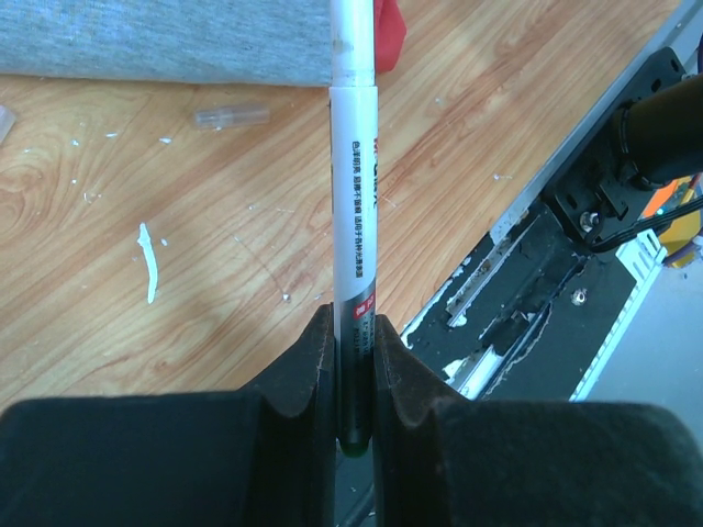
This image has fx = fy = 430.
Prompt: From this vantage point, how far off is the point at (405, 62)? Roughly is fine. Use a full sentence.
Response: The camera sees the point at (405, 62) at a depth of 25 centimetres.

Prompt: The point at (147, 62) nearer to the lens than the point at (297, 408)? Reply YES or NO.
Response: NO.

Prompt: What's the depth to the point at (404, 99)? Roughly is fine. Use a full sentence.
Response: The point at (404, 99) has a depth from the camera of 24 centimetres.

Prompt: Let me know the depth of the point at (57, 37). Roughly is fine. Use a full sentence.
Response: Looking through the camera, the point at (57, 37) is about 15 centimetres away.

Prompt: Let me know the depth of the point at (633, 300). Roughly is fine. Use a full sentence.
Response: The depth at the point at (633, 300) is 31 centimetres.

Prompt: Determine the distance from the point at (633, 300) to the point at (297, 408). Roughly is fine. Use a full sentence.
Response: A straight line from the point at (633, 300) to the point at (297, 408) would be 32 centimetres long.

Prompt: Depth reading at the point at (59, 355)? Roughly is fine. Use a full sentence.
Response: Along the camera's viewing axis, the point at (59, 355) is 17 centimetres out.

